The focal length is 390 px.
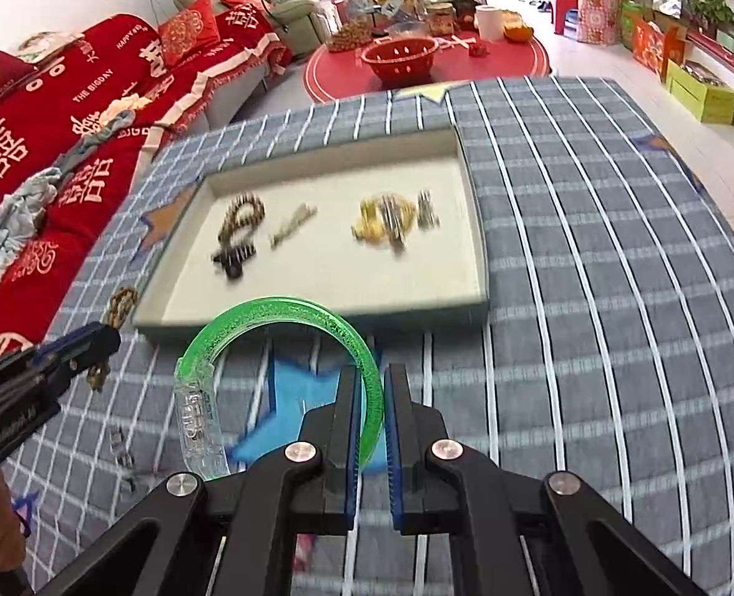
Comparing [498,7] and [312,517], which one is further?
[498,7]

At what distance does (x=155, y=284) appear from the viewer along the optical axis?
12.82 inches

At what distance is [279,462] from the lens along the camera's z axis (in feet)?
0.236

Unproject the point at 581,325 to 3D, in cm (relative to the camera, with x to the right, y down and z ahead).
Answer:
(14.3, 2.0, 22.9)

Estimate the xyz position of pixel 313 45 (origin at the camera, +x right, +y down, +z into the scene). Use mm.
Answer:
(-367, -1694, 2160)

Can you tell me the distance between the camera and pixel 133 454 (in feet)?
0.818

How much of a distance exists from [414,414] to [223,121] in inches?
72.96

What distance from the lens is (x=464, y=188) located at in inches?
13.03

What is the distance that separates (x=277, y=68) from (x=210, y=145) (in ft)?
6.501

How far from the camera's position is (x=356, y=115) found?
473mm

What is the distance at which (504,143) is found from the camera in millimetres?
364

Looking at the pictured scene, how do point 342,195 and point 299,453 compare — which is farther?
point 342,195

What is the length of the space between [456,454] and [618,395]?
0.184m

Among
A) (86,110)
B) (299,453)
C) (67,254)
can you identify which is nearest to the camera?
(299,453)

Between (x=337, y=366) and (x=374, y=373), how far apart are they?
0.140 metres

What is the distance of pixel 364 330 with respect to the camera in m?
0.258

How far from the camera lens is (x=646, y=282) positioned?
23.0 cm

